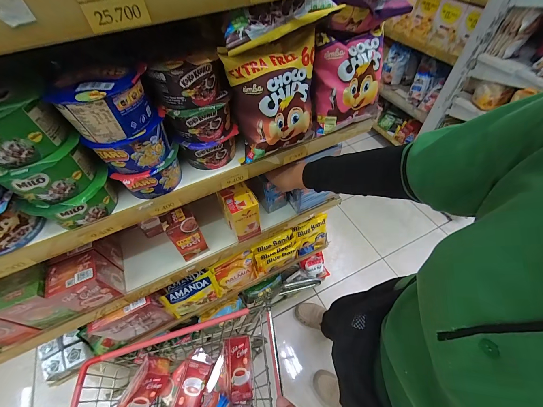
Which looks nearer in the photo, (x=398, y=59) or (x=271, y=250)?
(x=271, y=250)

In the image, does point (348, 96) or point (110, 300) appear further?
point (110, 300)

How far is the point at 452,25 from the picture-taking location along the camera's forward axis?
4.189ft

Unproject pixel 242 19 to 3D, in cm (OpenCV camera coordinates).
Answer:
(-3.3, -20.9, 28.4)

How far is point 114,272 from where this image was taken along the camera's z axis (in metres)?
0.548

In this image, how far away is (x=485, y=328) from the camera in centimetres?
17.9

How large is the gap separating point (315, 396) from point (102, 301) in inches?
33.32

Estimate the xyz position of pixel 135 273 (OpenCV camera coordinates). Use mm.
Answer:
(-332, 170, 611)

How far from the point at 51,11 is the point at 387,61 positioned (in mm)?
1873

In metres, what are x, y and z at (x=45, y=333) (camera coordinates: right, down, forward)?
(-0.463, 0.266, 0.510)

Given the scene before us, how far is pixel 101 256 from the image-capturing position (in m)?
0.522

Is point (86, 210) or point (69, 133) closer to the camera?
point (69, 133)

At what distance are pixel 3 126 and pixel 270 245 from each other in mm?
620

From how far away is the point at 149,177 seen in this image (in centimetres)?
36.4

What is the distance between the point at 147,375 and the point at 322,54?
778 mm

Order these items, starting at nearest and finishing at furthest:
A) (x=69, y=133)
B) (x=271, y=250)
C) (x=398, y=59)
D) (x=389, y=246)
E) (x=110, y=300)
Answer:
(x=69, y=133) → (x=110, y=300) → (x=271, y=250) → (x=389, y=246) → (x=398, y=59)

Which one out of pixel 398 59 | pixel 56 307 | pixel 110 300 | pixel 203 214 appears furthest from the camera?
pixel 398 59

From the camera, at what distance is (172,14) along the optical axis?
0.243m

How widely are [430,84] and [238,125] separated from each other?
153.2cm

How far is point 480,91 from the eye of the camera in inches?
42.76

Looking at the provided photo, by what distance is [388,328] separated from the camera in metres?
0.328

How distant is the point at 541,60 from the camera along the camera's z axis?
2.971 feet

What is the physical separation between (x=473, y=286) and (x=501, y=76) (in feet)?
4.160
